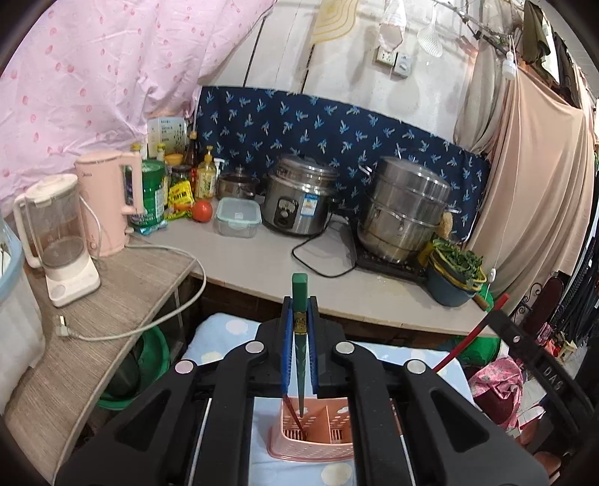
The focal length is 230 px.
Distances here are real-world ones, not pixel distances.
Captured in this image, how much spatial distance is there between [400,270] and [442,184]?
1.039ft

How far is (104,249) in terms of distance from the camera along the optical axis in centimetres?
41.6

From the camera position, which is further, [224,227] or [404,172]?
[224,227]

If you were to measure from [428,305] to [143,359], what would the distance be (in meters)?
0.918

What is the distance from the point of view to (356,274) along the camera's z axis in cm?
71.1

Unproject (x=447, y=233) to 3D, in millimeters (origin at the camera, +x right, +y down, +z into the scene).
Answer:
(578, -35, 774)

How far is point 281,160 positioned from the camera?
0.747 metres

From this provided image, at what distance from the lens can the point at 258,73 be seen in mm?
876

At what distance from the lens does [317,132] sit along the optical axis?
2.942ft

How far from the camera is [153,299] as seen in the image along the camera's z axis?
0.381 metres

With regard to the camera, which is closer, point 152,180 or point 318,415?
point 318,415

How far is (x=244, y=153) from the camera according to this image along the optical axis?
3.293ft

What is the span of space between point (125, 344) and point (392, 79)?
4.360ft

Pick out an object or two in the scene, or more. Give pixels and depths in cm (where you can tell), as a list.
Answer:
- green chopstick (300, 295)
- pink utensil holder (315, 445)
- red chopstick (296, 419)
- dotted cloth (225, 337): 44.0 cm

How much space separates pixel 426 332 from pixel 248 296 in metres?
0.647

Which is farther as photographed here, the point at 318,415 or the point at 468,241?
the point at 468,241

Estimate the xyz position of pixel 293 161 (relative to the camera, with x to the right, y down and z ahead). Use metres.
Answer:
(-0.022, -0.264, 0.722)

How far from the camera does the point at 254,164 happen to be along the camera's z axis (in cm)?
102.1
